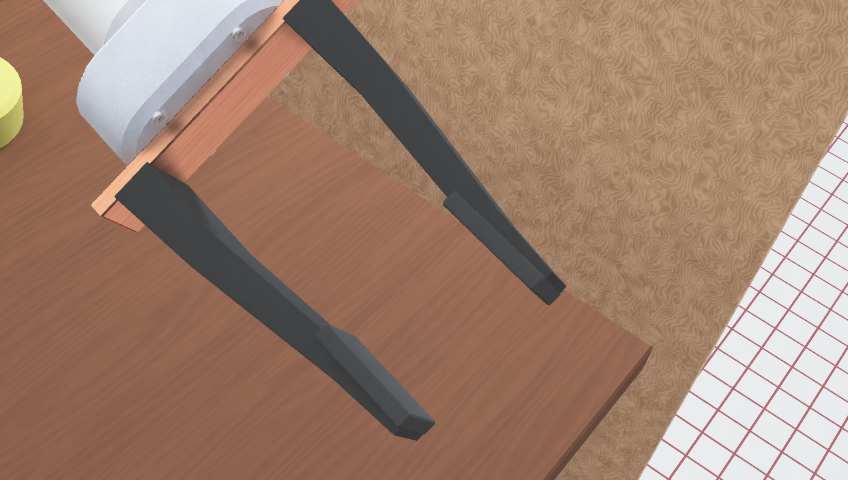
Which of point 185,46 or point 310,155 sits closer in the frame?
point 185,46

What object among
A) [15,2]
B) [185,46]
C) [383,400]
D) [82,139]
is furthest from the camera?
[15,2]

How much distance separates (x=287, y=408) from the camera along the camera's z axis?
76.0 centimetres

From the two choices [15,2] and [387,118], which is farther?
[15,2]

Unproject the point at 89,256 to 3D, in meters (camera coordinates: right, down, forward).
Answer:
(-0.220, 0.011, 0.813)

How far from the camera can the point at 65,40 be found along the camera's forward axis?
37.56 inches

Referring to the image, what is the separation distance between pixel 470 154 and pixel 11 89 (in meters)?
0.53

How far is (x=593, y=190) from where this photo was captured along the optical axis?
1.19 m

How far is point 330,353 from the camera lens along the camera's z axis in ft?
1.10

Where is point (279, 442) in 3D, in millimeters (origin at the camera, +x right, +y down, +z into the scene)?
(-87, 122, 742)

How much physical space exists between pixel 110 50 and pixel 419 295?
49.3 centimetres

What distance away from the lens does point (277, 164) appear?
2.965ft

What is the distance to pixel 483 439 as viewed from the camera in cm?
77.1

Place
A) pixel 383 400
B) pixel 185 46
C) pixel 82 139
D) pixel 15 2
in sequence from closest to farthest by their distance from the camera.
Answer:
pixel 383 400
pixel 185 46
pixel 82 139
pixel 15 2

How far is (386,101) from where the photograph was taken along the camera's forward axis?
347mm

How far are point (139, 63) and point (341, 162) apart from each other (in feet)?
1.82

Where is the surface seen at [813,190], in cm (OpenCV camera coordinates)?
(67.3, -8.6, 213.1)

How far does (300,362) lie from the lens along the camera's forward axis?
0.79 m

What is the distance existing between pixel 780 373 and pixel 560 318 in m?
1.08

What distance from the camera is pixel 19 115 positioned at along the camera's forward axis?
2.842 feet

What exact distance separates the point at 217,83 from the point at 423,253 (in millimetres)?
510

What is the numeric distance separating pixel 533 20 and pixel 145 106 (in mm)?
805

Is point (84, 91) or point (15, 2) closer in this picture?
point (84, 91)
